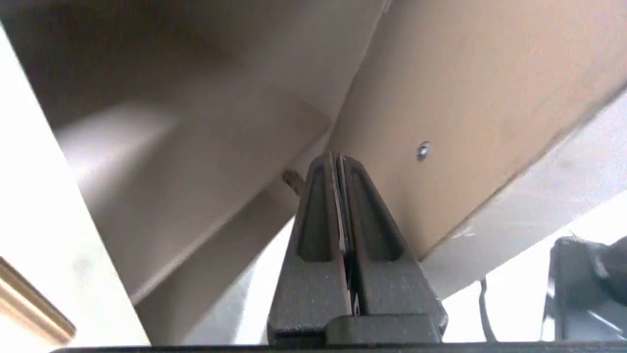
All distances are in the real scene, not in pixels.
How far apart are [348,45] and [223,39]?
243 mm

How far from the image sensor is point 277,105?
1.695 ft

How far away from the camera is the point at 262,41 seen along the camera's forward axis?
0.522m

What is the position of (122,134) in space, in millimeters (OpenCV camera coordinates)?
(-236, -55, 394)

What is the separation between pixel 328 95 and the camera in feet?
1.684

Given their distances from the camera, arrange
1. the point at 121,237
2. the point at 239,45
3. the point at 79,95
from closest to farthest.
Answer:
1. the point at 121,237
2. the point at 79,95
3. the point at 239,45

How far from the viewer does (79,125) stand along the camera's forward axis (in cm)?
38.7

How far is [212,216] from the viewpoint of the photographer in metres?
0.355

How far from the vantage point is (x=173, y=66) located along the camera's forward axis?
1.685 ft

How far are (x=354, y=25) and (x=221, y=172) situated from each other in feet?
0.856

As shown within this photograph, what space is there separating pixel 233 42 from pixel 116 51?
0.609 feet

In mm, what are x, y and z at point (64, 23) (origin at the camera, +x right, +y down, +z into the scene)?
(-405, -254, 514)

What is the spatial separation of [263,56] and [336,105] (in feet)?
0.501

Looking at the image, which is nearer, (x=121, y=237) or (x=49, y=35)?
(x=121, y=237)

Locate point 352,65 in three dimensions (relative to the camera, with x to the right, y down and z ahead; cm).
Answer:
(5.8, -16.5, 46.1)

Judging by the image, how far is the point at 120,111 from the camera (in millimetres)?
419

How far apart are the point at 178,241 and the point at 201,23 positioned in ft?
1.398

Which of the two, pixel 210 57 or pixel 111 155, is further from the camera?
pixel 210 57

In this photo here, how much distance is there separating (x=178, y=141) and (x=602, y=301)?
552 millimetres

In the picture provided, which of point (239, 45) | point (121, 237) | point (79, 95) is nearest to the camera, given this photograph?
point (121, 237)

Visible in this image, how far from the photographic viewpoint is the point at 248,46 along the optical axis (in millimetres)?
542

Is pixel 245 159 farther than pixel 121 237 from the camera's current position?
Yes

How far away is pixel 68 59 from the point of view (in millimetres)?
460
